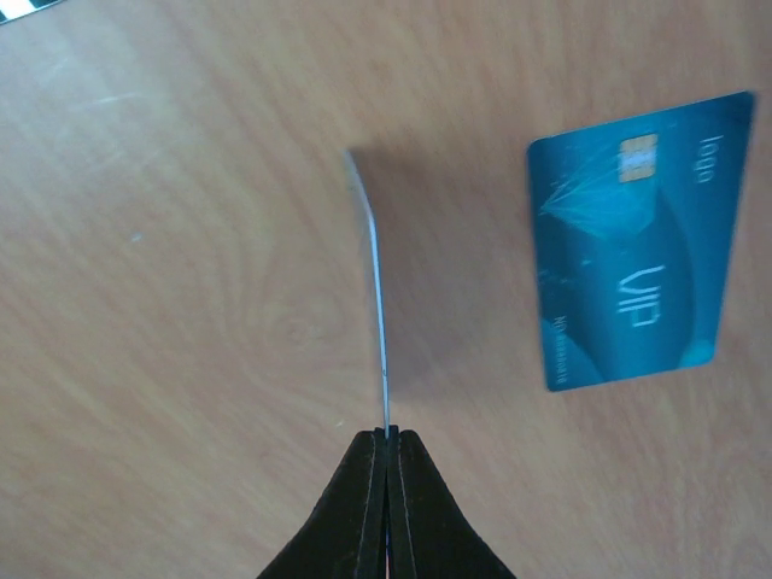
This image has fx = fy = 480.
With the gripper opened to 72 millimetres, will the blue card at 639,241 fit between the fingers? Answer yes or no.
Answer: yes
Give me the direct distance from the thin card at 379,294 to the blue card at 639,241. I need it in millimeters. No need to be exact. Number only.
Answer: 73
Camera-to-blue card at 639,241 range in millimeters? No need to be exact. Number only.
Answer: 129
